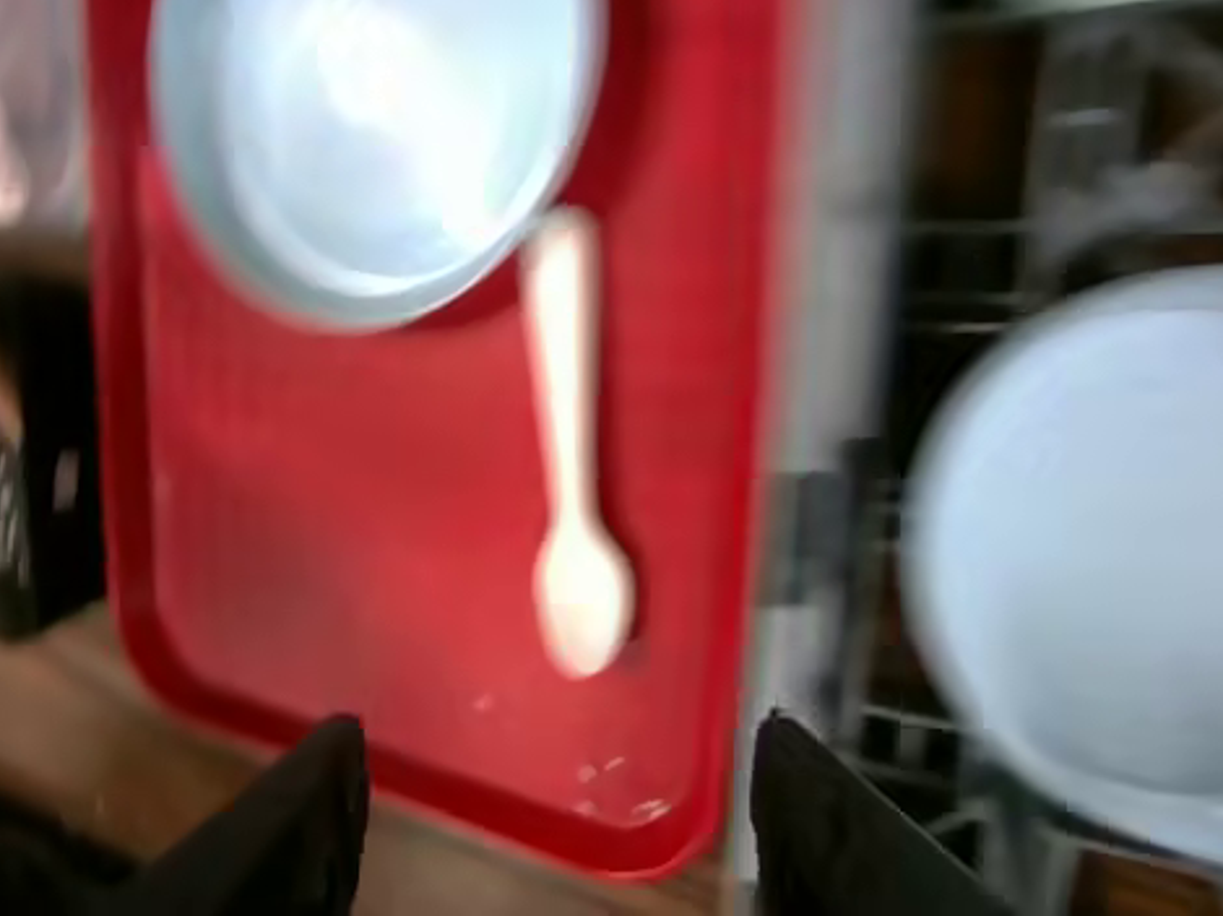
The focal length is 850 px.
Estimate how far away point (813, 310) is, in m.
0.167
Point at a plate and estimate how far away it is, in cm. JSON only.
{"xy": [373, 123], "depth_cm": 31.0}
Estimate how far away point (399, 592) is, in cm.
34.6
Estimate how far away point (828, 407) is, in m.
0.176
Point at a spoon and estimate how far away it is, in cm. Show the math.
Pixel: (573, 448)
Edges: (569, 208), (586, 674)
Span in the image = √((586 − 569)² + (674 − 208)²) = 466 px
Physical span ≈ 16.0 cm
Distance from the camera = focal length × physical span / span in the image = 850 × 16.0 / 466 = 29.2 cm
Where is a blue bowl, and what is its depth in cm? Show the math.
Pixel: (1154, 552)
Edges: (1150, 277), (1150, 839)
Span in the image = 839 − 277 = 562 px
Physical span ≈ 10.1 cm
Distance from the camera = focal length × physical span / span in the image = 850 × 10.1 / 562 = 15.3 cm
